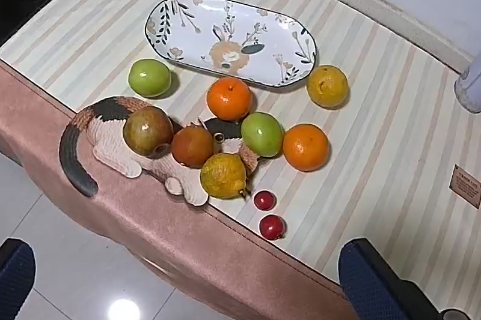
will need to grip the yellow-green fruit at [221, 173], how wide is it
No need to be exact.
Answer: 2 in
How far should the jaws open to grab the green apple at [261, 132]? No need to be exact.
Answer: 2 in
Compare the depth of the green apple at [261, 132] and the oval patterned plate at [214, 35]. Which is farther?
Options: the green apple | the oval patterned plate
Answer: the oval patterned plate
